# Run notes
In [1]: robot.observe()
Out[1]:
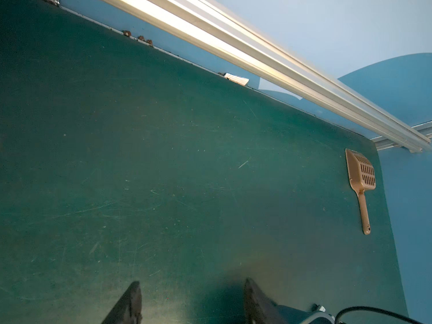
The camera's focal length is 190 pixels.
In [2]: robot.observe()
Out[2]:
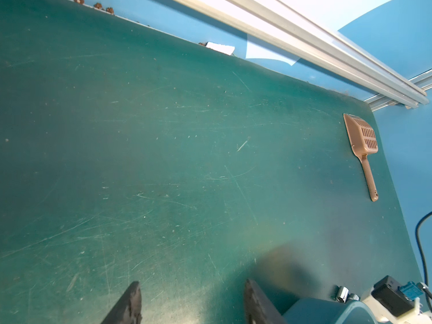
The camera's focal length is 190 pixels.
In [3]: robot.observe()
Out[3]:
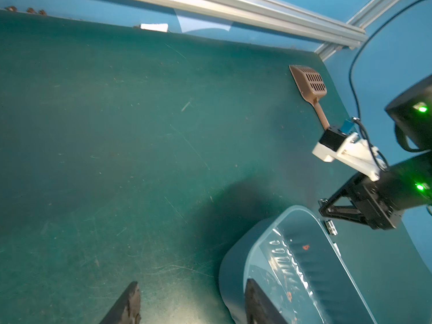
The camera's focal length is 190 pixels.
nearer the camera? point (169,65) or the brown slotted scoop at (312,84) Point (169,65) is closest.
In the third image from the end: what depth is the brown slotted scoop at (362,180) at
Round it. 0.48 meters from the camera.
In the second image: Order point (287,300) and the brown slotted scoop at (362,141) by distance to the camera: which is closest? Point (287,300) sits closer.
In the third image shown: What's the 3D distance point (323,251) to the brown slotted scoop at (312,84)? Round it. Approximately 0.35 meters.
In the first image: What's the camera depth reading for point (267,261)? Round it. Estimated at 0.30 meters.
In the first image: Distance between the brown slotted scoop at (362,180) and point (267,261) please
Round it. Roughly 0.33 meters in a straight line.
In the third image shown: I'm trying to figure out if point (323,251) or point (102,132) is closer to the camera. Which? It's point (102,132).
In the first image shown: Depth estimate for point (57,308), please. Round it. I'd say 0.15 meters.
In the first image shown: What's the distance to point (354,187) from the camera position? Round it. It's about 0.49 meters away.
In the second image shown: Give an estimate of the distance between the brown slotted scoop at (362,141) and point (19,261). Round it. roughly 0.57 meters
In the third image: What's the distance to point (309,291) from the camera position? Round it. Estimated at 0.31 meters.
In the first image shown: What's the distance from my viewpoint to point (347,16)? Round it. 0.27 meters.
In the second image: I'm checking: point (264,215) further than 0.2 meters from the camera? yes
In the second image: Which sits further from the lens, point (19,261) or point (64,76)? Point (64,76) sits farther back.
